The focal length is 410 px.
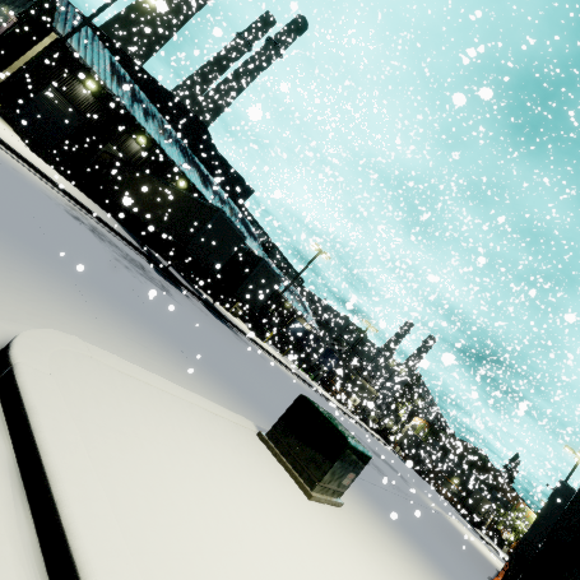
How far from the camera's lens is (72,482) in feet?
9.17

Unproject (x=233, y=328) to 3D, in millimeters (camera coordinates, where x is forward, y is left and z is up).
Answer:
(28526, 3706, -2549)

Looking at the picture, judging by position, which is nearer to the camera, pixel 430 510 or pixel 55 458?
pixel 55 458

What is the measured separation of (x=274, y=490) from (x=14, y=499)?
12.0 feet

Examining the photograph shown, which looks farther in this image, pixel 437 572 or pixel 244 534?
pixel 437 572

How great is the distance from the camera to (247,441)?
22.2 feet

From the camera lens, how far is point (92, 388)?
4.21 meters

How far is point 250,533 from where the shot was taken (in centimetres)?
410

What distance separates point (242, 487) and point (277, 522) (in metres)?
0.54

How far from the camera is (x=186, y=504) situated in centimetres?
368

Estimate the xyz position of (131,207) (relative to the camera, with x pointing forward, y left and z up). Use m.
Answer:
(25.49, 9.49, 5.11)

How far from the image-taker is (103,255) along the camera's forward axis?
13378 millimetres

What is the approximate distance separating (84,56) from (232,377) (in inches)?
846

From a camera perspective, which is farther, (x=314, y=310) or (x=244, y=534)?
(x=314, y=310)

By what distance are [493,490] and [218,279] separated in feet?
215

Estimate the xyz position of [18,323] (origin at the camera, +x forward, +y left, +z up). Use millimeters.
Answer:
(4737, 2926, -345)

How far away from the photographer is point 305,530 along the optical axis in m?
5.29

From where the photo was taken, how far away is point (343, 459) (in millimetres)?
6918

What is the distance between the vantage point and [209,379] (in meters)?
9.91

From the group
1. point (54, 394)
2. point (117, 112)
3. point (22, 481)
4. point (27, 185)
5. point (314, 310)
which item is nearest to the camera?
point (22, 481)

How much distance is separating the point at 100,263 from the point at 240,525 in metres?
9.55

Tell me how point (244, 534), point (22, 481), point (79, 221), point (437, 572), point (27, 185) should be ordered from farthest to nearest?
point (79, 221) > point (27, 185) > point (437, 572) > point (244, 534) > point (22, 481)

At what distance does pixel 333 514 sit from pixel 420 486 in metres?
39.3
